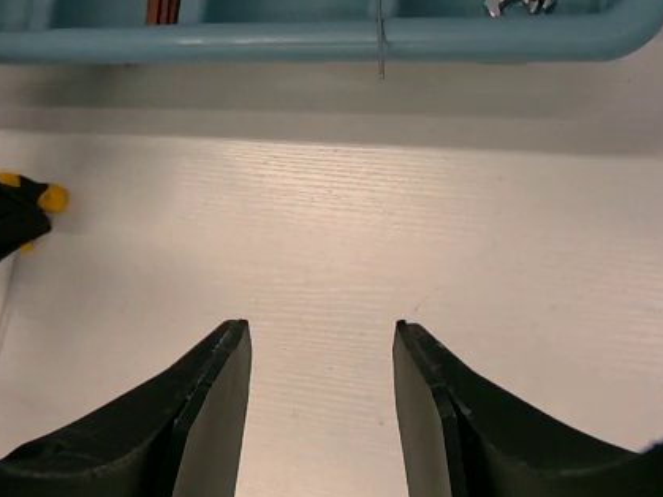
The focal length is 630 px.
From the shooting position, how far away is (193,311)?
16.05 inches

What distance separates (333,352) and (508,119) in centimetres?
17.0

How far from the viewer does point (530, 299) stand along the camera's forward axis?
343mm

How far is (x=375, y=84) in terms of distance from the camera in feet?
1.27

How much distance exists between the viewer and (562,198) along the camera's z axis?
0.34 metres

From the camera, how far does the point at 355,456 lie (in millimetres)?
363

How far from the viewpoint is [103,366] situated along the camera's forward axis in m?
0.42

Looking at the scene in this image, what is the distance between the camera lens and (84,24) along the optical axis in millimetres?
433

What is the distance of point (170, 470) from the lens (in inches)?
2.95

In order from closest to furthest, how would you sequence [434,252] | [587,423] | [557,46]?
1. [557,46]
2. [587,423]
3. [434,252]

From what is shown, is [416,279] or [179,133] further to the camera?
[179,133]

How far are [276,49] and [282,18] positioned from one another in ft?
0.34

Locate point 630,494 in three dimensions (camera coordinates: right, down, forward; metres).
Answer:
(0.019, 0.015, 0.039)

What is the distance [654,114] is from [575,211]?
0.07m

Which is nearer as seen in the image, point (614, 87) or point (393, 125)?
point (614, 87)

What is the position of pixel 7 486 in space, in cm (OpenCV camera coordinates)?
(-2.3, 1.7, 4.2)

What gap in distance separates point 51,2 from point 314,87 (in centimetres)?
18.9

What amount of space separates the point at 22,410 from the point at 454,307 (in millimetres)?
316

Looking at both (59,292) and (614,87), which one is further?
(59,292)

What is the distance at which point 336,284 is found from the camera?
37.9cm

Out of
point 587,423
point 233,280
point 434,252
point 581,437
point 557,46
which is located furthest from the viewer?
point 233,280

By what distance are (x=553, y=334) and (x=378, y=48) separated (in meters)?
0.18

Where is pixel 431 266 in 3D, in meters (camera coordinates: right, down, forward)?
(0.058, 0.010, 0.362)
